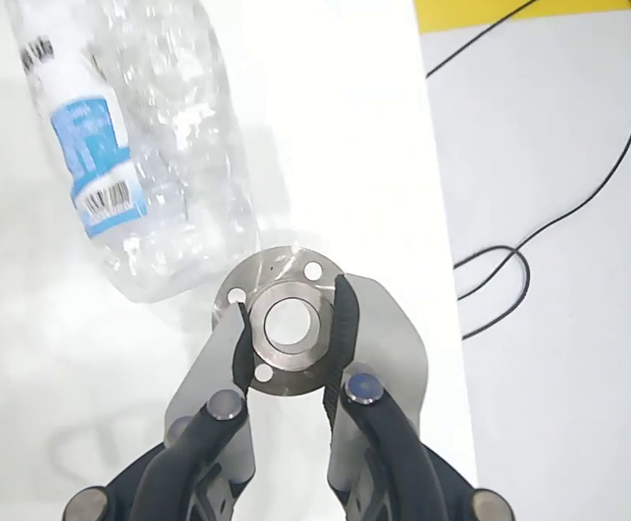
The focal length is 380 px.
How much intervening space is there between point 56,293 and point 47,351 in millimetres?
31

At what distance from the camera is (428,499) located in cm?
6.4

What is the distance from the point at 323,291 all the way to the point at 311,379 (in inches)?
1.09

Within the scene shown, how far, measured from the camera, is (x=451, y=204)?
798 millimetres

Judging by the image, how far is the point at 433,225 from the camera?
0.205 metres

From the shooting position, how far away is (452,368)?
0.210 m

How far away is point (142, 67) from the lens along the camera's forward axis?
0.145m

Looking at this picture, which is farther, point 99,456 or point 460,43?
point 460,43

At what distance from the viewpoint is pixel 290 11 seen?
0.636 ft

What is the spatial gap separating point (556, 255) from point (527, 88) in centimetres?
35.5

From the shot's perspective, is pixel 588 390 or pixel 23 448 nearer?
pixel 23 448

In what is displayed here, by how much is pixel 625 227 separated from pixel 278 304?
100.6 centimetres

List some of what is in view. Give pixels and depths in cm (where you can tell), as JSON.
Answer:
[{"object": "clear water bottle", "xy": [120, 108]}, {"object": "black cable", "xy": [629, 142]}, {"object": "round metal flange", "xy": [284, 322], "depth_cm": 11.8}]

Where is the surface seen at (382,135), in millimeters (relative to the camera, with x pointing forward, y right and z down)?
(201, 33, -62)

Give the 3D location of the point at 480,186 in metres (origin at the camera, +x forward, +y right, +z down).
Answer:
(0.798, 0.337, -0.145)

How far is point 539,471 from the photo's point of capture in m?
0.823

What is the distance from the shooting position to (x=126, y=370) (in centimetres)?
19.5

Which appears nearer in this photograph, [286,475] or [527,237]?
[286,475]
